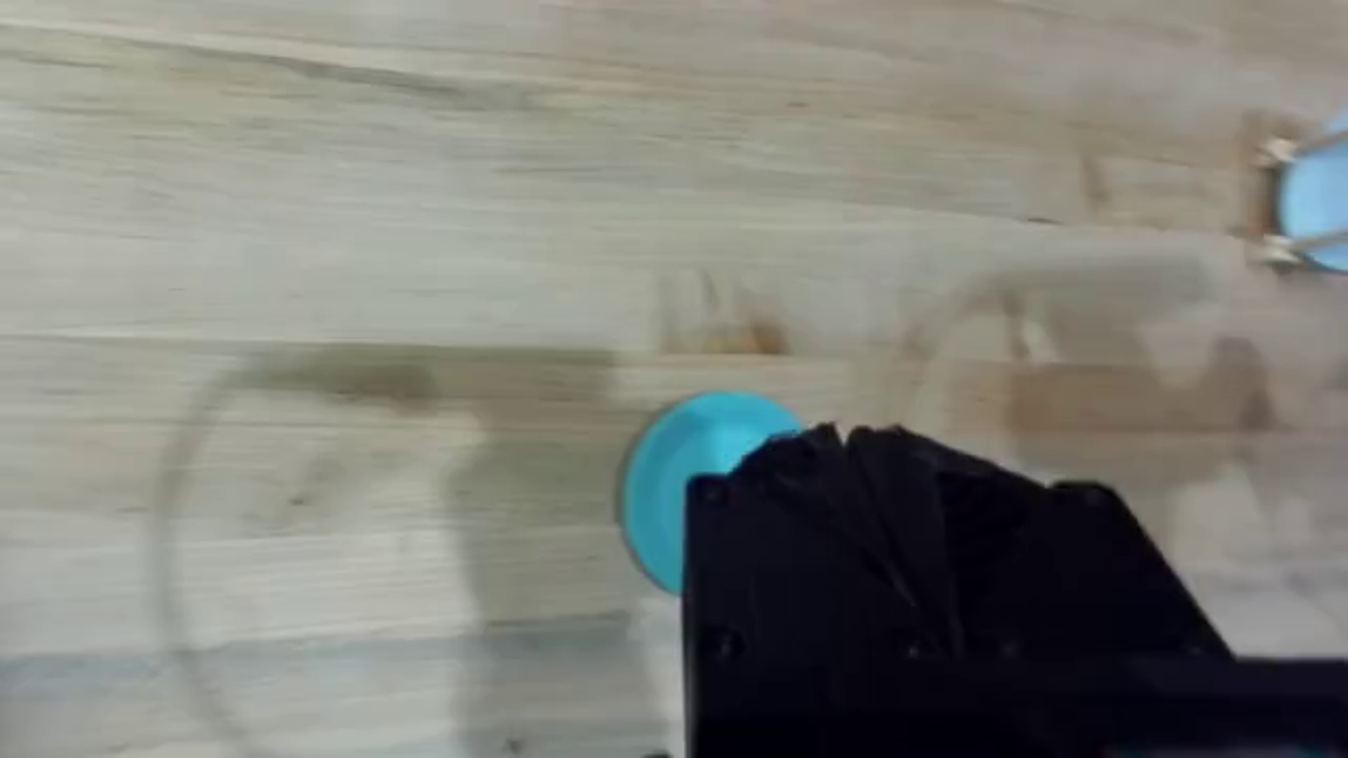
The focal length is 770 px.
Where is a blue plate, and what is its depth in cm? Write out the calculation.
Location: (719, 424)
Edges: (633, 551), (747, 394)
Size in the image = √((747 - 633)² + (551 - 394)²) = 194 px
Physical size ≈ 10.4 cm
Depth = focal length · physical size / size in the image = 770 · 10.4 / 194 = 41.3 cm
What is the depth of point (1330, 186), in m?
0.524
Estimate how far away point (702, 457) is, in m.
0.414
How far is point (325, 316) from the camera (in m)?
0.369
